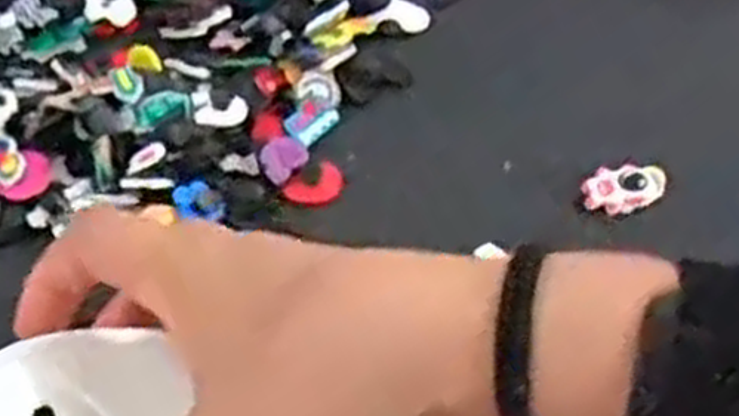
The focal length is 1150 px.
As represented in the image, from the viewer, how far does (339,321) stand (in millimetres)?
274

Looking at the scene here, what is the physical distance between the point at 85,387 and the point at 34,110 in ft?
0.771

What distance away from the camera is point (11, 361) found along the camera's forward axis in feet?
1.089

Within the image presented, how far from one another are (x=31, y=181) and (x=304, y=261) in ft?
0.860

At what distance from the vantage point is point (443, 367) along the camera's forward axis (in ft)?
0.877

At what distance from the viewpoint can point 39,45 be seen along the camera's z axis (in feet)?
1.912

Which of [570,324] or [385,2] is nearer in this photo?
[570,324]

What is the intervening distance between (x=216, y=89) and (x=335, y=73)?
5.7 cm

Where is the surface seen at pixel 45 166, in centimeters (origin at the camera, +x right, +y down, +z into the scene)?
(-14.5, -1.8, 51.6)

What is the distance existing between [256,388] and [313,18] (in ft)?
1.116

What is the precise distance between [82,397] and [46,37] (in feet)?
1.006

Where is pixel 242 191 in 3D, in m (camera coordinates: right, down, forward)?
(-0.056, -0.007, 0.503)

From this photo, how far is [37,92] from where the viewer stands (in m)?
0.549

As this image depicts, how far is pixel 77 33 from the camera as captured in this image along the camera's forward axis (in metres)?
0.591

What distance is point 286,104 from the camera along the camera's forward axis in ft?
1.783

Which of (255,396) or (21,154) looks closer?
(255,396)

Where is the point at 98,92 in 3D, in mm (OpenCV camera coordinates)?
(-121, -51, 516)

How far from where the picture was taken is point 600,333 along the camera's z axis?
0.250m

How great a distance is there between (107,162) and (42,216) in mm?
37

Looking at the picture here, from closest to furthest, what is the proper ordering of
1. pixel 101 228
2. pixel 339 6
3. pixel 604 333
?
1. pixel 604 333
2. pixel 101 228
3. pixel 339 6

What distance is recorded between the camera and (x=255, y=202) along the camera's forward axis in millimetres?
498

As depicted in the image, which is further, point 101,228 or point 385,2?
point 385,2

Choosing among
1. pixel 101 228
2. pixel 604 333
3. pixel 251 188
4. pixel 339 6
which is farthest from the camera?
pixel 339 6
